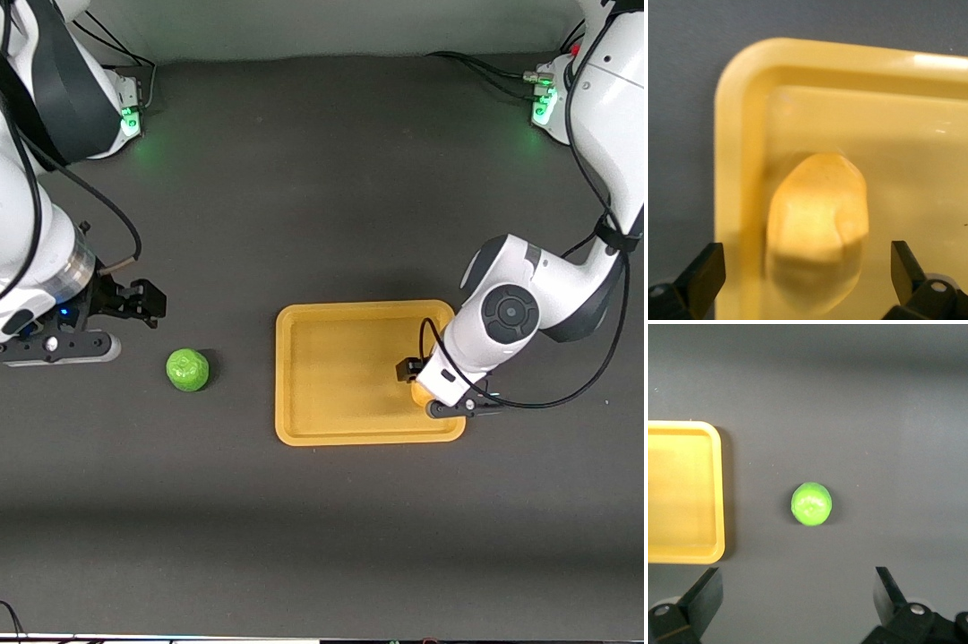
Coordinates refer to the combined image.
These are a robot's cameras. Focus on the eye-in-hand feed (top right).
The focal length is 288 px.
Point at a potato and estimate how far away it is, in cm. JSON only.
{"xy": [819, 230], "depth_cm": 15.8}
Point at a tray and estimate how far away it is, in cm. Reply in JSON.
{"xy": [943, 142], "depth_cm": 20.0}
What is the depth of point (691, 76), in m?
0.178
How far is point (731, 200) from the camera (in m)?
0.171
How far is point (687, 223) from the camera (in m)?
0.198
